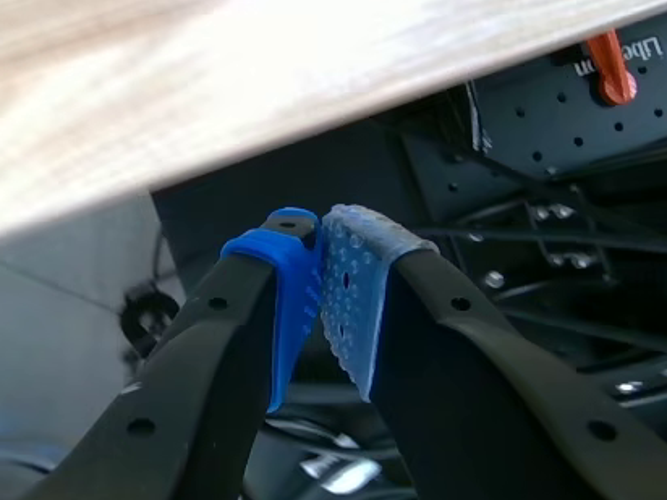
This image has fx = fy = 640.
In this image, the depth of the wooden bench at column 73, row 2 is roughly 152 mm.
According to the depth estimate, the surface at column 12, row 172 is 148 mm from the camera.
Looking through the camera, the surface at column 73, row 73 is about 151 mm away.
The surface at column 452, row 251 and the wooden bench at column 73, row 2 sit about 291 mm from each other.
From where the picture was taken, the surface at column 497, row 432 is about 78 mm away.
